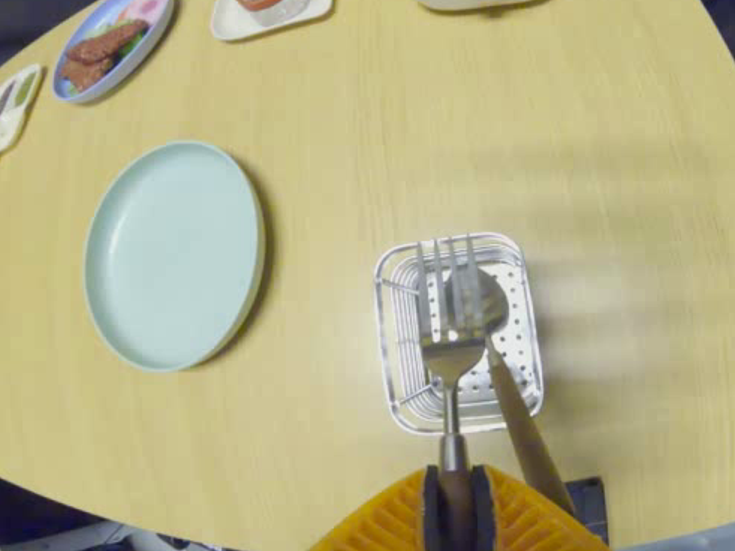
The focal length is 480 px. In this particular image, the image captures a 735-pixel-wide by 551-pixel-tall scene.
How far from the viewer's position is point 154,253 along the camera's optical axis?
410 millimetres

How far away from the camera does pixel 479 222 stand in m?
0.334

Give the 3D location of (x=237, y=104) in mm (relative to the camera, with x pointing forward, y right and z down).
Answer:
(415, -129, -180)

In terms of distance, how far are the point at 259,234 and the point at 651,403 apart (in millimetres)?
315

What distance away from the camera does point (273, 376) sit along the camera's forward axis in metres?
0.363

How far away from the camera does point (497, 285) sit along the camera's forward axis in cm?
31.3

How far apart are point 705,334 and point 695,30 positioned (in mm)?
313

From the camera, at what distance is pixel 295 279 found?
36.8 centimetres

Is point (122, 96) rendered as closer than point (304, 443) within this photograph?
No

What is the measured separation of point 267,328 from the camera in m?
0.370

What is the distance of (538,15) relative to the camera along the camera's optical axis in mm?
345

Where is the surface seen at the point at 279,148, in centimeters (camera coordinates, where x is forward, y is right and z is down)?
(39.2, -7.8, -12.0)

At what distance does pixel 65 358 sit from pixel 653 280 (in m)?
0.562

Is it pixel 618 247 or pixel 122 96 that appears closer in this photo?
pixel 618 247

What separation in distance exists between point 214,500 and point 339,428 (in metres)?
0.155

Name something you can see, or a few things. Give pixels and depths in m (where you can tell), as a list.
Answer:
- spoon (502, 358)
- table (394, 119): 0.366 m
- blue-rimmed dish (114, 39): 0.457 m
- plate (174, 255): 0.403 m
- square wire cutlery holder (409, 388)

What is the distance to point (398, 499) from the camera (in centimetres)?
11.6

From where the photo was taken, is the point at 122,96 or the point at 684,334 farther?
the point at 122,96
